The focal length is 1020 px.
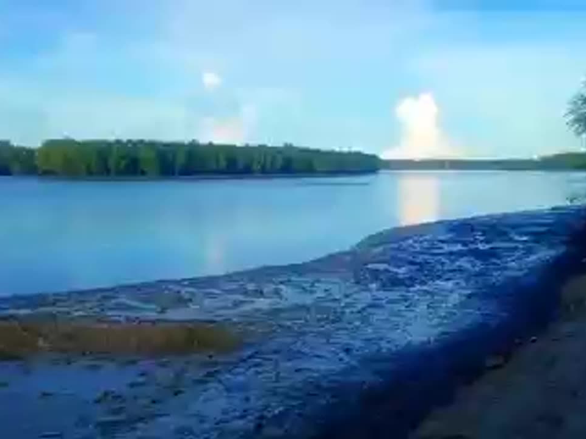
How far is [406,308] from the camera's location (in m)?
17.7

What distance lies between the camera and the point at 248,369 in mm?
12434

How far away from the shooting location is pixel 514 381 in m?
9.85

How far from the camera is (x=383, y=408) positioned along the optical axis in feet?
32.0

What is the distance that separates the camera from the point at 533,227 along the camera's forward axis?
41.5 metres

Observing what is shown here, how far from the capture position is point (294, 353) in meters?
13.5

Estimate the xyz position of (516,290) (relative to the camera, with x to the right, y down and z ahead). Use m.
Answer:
(4.30, 1.37, 19.54)

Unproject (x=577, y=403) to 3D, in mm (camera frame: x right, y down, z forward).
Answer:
(2393, 1552, 8505)

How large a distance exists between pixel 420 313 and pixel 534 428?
9.32 metres

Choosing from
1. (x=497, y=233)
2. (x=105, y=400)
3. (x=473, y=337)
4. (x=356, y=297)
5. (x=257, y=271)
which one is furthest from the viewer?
(x=497, y=233)

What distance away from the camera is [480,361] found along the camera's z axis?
38.0ft

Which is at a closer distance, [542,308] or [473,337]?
[473,337]

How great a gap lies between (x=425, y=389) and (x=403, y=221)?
4221cm

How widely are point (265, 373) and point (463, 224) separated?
33.8 m

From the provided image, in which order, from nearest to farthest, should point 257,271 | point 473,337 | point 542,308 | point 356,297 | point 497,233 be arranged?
point 473,337 → point 542,308 → point 356,297 → point 257,271 → point 497,233

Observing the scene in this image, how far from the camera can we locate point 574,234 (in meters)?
35.4

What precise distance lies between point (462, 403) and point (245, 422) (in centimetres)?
205

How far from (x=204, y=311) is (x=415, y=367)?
20.4 ft

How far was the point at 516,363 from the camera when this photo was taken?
11021mm

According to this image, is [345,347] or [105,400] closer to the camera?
[105,400]

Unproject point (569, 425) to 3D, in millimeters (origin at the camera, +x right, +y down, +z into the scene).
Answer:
(2126, 1587, 7775)

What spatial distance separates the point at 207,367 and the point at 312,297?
706cm

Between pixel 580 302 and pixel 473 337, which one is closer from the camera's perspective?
pixel 473 337
